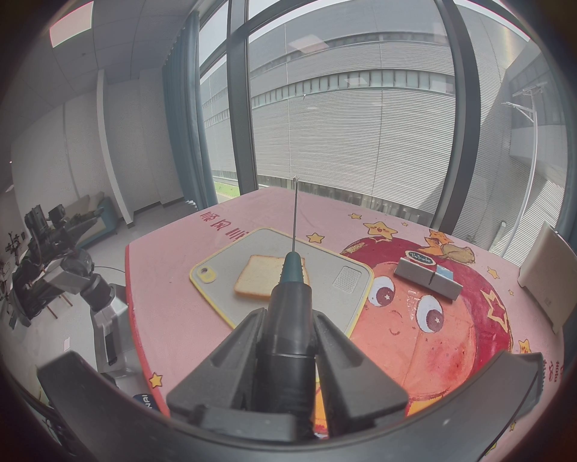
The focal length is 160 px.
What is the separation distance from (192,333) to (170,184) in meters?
3.045

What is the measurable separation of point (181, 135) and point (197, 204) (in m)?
0.866

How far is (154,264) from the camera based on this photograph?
25.5 cm

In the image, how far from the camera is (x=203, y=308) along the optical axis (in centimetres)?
18.6

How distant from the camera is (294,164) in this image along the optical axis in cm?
101.4

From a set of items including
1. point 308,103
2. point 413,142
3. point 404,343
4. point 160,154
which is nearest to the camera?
point 404,343

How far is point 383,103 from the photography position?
50.6cm

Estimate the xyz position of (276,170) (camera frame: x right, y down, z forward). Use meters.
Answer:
(-0.088, -0.463, 1.149)

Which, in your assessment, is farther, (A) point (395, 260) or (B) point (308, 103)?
(B) point (308, 103)

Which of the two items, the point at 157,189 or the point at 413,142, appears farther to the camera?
the point at 157,189

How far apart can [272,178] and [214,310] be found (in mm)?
1161

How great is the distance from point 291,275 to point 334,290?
0.153 metres

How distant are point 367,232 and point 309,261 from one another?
0.171 meters

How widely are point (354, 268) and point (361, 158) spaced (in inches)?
26.97

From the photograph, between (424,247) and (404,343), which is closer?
(404,343)

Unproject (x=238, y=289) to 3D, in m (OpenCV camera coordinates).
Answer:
(-0.067, 0.077, 0.197)

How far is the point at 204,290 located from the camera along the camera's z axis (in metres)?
0.207

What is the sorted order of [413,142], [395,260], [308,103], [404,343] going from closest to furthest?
[404,343], [395,260], [413,142], [308,103]

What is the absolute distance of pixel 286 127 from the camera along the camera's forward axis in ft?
2.995

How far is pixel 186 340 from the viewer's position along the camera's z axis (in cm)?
14.4

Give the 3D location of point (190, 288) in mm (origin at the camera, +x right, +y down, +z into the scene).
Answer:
(-155, 90, 214)

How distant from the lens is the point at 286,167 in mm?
1071

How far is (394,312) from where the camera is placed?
168 mm
